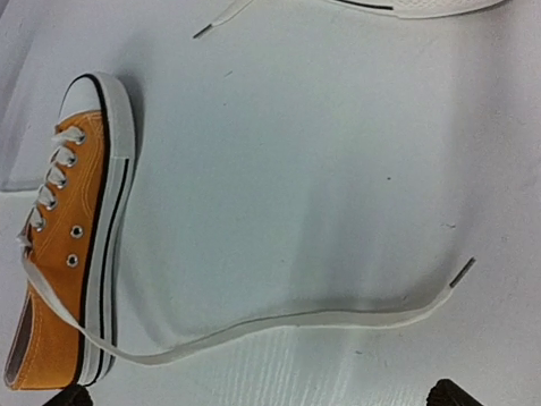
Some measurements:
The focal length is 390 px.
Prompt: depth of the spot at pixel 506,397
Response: Close to 147 mm.

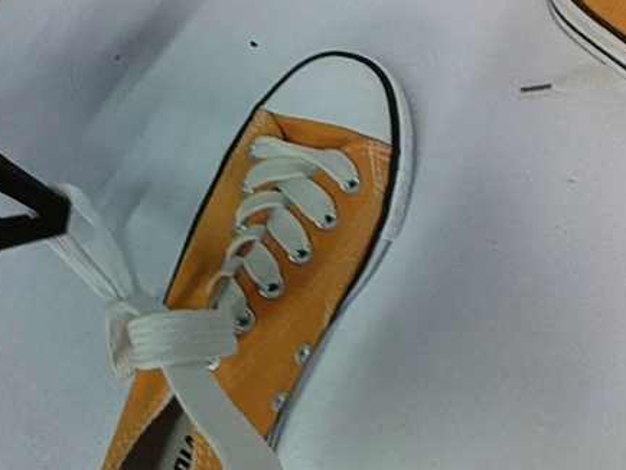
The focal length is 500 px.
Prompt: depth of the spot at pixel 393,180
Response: Close to 202 mm.

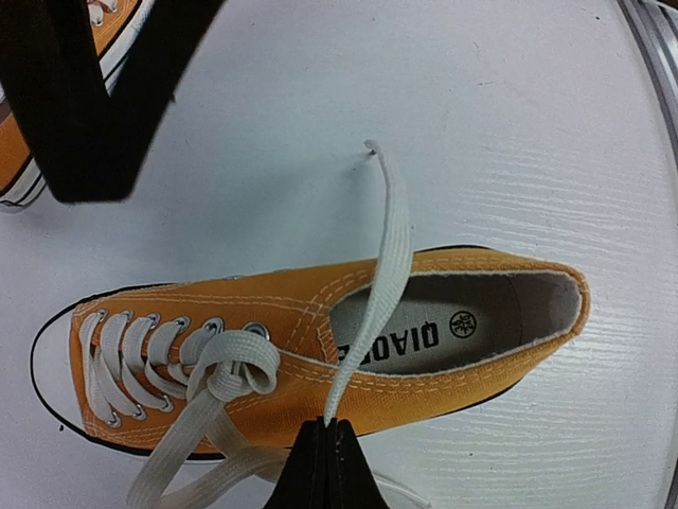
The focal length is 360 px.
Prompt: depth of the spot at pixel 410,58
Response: Close to 204 mm.

